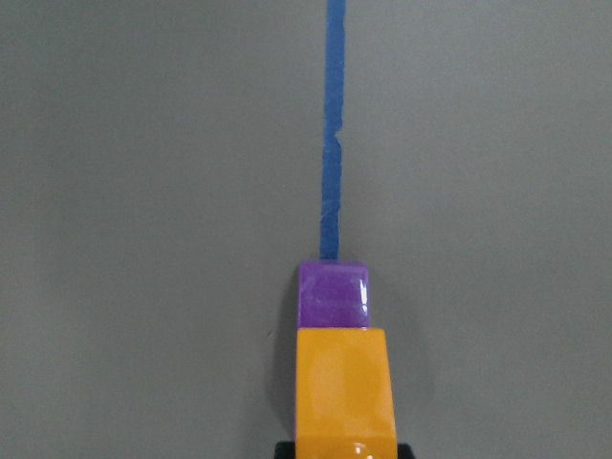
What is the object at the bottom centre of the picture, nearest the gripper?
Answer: It is an orange block with a smooth, flat face.
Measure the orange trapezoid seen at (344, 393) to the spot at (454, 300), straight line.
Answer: Approximately 9.8 cm.
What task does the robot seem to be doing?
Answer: Picking up or placing blocks
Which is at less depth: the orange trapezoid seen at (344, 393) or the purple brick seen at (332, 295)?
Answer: The orange trapezoid.
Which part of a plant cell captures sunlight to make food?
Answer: The chloroplast
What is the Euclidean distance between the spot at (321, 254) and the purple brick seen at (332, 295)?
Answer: Approximately 3.2 cm.
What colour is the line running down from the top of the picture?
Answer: Blue
